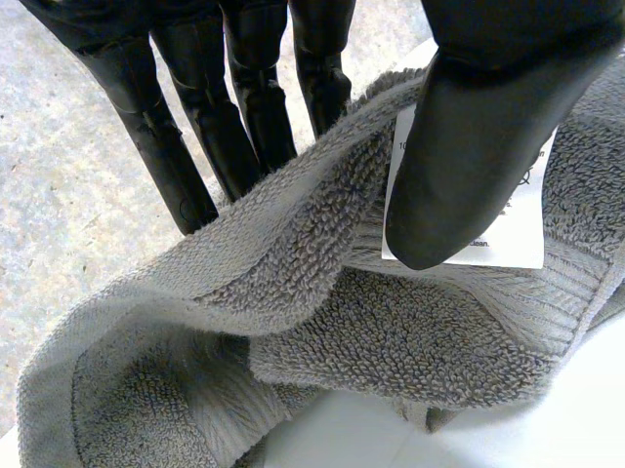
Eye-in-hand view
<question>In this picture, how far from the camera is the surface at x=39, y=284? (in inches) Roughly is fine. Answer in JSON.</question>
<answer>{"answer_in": 21}</answer>
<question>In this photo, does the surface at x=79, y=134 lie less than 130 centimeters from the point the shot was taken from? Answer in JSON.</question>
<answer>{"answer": true}</answer>
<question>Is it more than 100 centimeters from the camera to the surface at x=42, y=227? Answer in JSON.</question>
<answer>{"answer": false}</answer>
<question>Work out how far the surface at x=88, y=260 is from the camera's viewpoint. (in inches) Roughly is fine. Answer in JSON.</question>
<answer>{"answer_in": 22}</answer>
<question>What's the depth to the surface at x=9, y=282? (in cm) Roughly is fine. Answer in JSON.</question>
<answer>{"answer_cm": 52}</answer>
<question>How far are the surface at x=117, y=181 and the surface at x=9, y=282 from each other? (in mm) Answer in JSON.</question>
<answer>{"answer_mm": 199}</answer>
